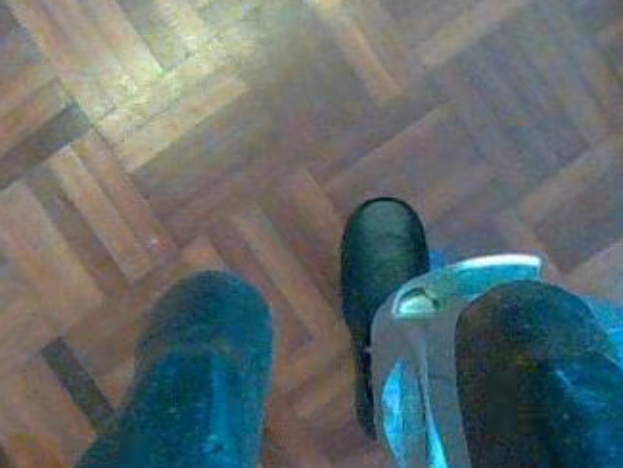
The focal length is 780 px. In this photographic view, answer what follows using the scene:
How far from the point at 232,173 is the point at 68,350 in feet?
0.689

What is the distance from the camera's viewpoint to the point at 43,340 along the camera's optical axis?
66.6 centimetres

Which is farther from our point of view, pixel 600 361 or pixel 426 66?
pixel 426 66

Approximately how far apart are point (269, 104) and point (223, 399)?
595 millimetres

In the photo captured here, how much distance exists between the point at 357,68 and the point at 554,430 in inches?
23.68

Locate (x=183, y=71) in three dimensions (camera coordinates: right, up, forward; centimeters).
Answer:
(-10.8, 13.4, 65.2)

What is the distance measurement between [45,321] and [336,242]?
0.857ft

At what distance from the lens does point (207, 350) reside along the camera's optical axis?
0.249 feet

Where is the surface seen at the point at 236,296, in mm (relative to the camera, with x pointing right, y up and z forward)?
(-9, -7, 91)

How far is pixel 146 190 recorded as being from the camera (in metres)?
0.658

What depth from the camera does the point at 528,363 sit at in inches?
3.02

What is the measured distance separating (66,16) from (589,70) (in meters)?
0.436

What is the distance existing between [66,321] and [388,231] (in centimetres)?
28.7

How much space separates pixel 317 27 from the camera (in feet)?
2.119

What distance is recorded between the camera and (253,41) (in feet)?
2.126

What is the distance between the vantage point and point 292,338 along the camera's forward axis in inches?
26.02

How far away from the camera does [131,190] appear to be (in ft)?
2.159

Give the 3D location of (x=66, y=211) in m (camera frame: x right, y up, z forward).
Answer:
(-0.210, 0.018, 0.661)

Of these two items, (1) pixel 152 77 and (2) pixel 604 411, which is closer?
(2) pixel 604 411

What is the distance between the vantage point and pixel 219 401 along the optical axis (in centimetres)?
6.8
